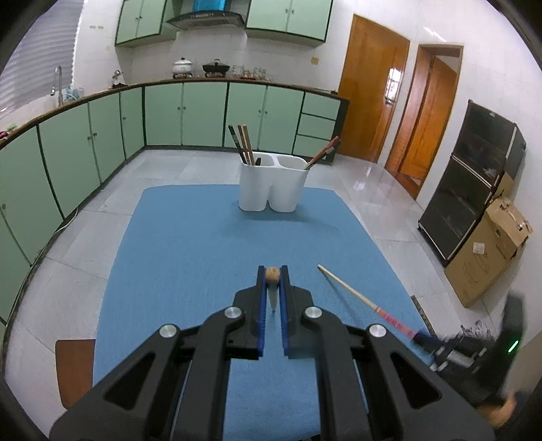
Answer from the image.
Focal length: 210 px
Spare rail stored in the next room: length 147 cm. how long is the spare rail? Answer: 147 cm
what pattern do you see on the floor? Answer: grid of tile lines
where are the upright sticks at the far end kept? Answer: They are standing in the white containers.
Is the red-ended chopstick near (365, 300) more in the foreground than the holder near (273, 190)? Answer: yes
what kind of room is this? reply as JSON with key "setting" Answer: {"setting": "kitchen"}
